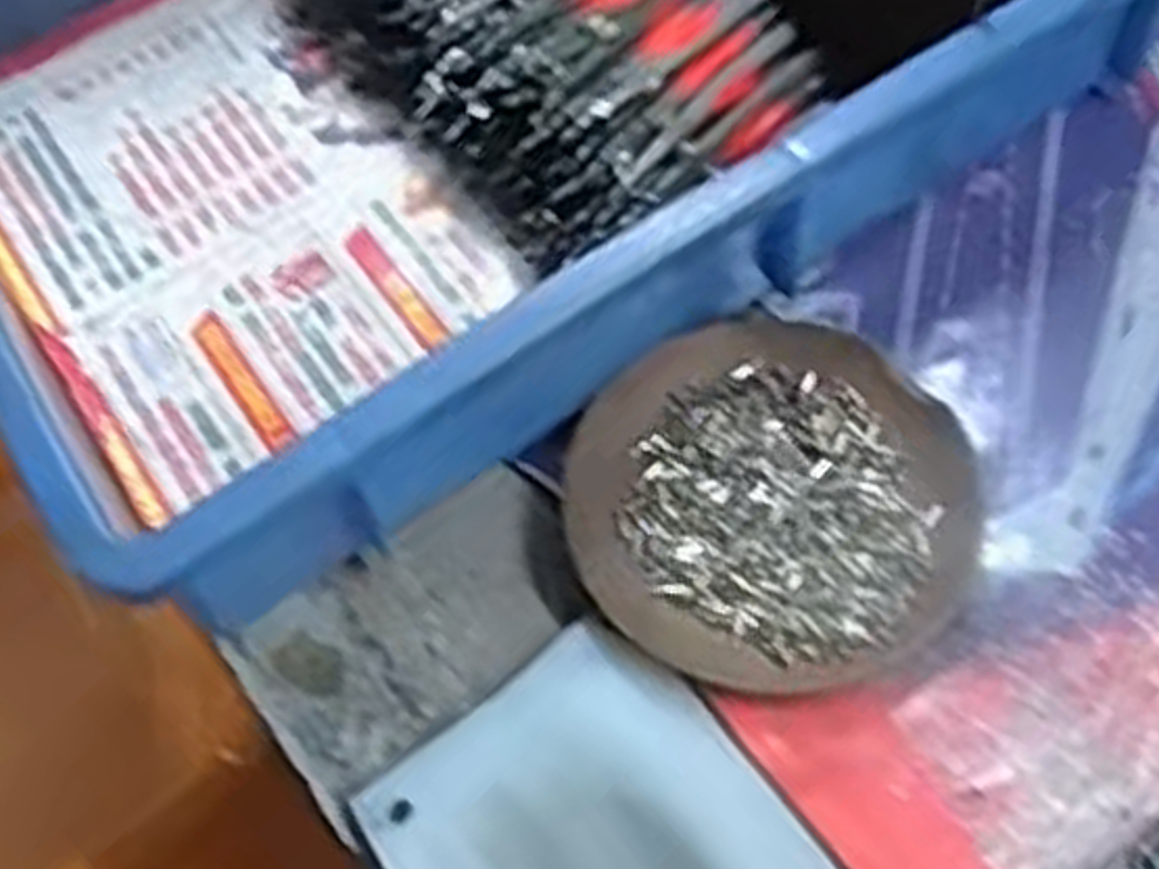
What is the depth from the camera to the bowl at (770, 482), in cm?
44.8
